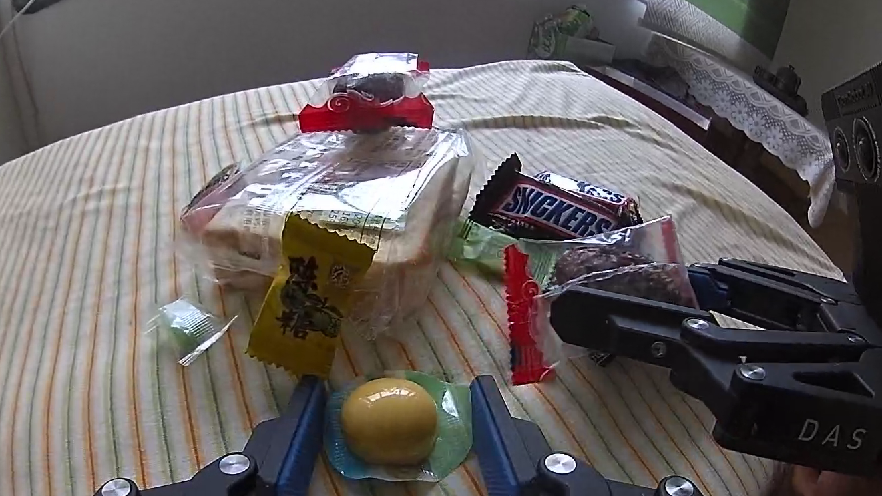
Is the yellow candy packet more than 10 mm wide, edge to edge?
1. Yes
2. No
1
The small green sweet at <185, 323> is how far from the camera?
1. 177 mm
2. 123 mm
2
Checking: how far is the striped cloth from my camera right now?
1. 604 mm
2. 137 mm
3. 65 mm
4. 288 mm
2
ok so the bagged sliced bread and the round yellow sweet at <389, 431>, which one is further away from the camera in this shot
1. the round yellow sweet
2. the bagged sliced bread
2
